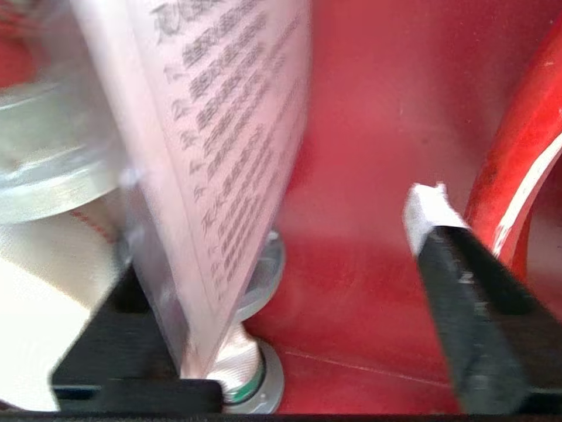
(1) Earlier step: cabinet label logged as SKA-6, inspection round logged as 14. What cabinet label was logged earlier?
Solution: The cabinet label logged earlier was SKA-6.
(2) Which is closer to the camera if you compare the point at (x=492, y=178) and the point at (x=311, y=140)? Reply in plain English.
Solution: The point at (x=492, y=178).
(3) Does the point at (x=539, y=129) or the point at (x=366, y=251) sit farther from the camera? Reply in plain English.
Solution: That's the point at (x=366, y=251).
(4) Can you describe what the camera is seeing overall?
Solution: The view looks into a red, shiny-surfaced space with a sheet of printed text in a clear cover hanging at the left of centre. Behind it are metal fittings and pale woven fabric, and a curved red object is at the right edge. Dark gripper fingers reach in from the lower left and lower right.
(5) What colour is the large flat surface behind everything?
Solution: Red
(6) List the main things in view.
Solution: Printed sheet, metal fittings, pale woven fabric, curved red object, red surface, dark gripper fingers
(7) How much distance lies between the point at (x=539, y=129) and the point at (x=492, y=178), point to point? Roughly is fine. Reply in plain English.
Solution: Roughly 0.02 m.
